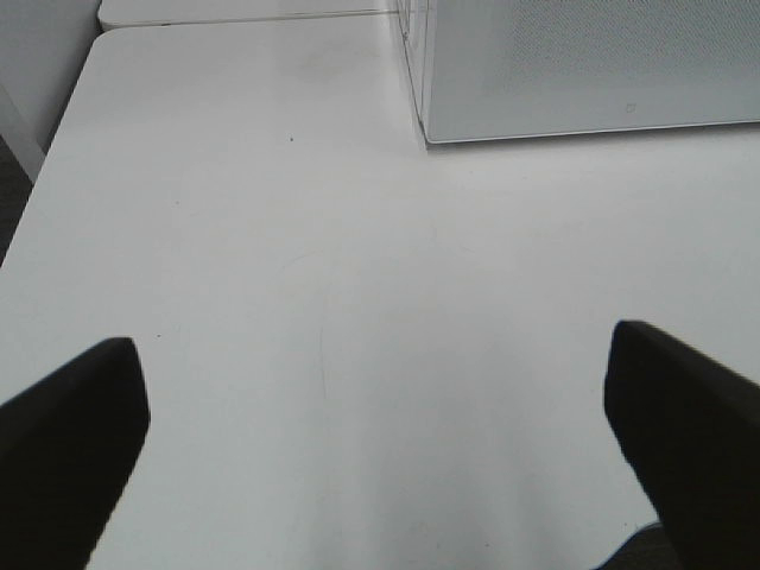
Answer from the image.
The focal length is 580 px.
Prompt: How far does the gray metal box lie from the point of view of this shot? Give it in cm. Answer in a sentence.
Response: Looking through the camera, the gray metal box is about 47.3 centimetres away.

